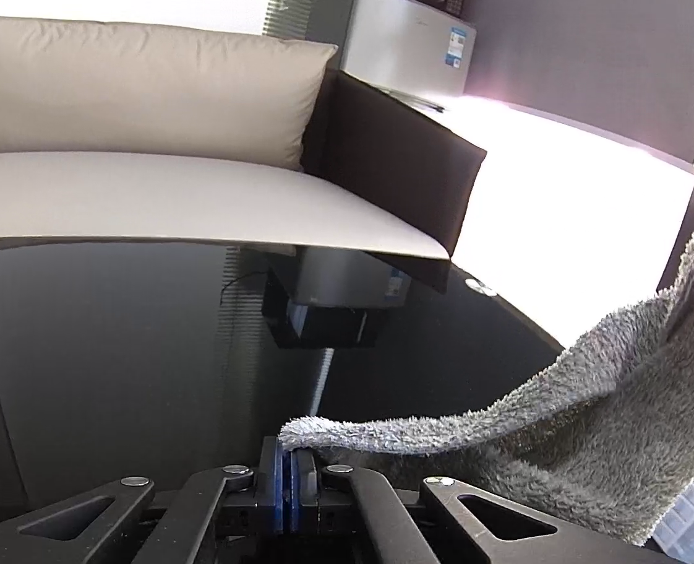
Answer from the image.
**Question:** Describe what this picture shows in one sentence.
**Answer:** A black robotic gripper holds the edge of a fluffy grey cloth over a glossy black surface, with a beige and dark brown sofa behind it.

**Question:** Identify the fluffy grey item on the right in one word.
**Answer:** Cloth

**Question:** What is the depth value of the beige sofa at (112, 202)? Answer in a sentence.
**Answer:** The camera is 61.4 centimeters from the beige sofa at (112, 202).

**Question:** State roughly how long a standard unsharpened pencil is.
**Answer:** A standard unsharpened pencil is about 19 centimetres long.

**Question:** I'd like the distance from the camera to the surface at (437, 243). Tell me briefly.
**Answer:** 88.7 centimeters.

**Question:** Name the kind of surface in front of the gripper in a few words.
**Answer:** A glossy black tabletop

